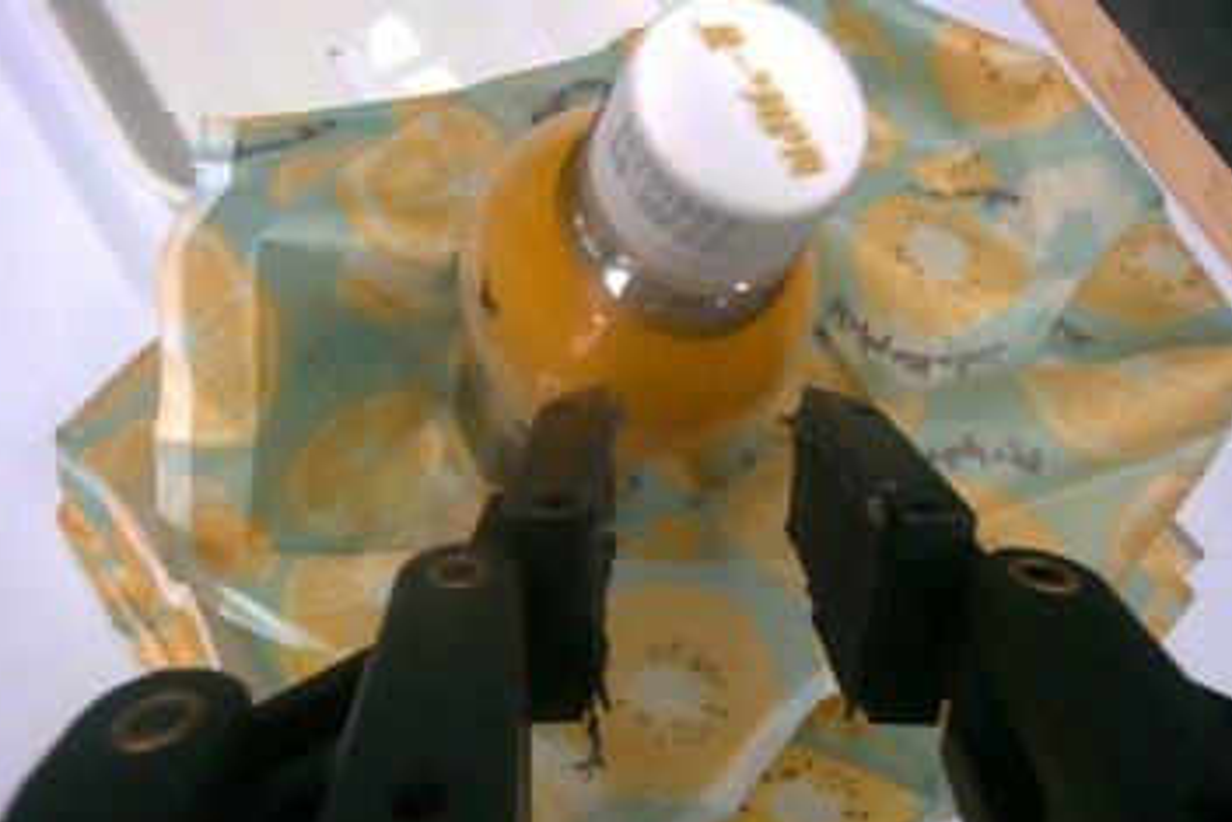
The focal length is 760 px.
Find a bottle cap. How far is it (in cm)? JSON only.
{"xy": [729, 131], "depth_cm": 8.4}
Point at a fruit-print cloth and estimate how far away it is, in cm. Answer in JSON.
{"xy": [1030, 323], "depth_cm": 19.9}
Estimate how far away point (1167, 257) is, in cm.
20.2
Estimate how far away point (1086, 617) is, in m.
0.06
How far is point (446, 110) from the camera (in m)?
0.17
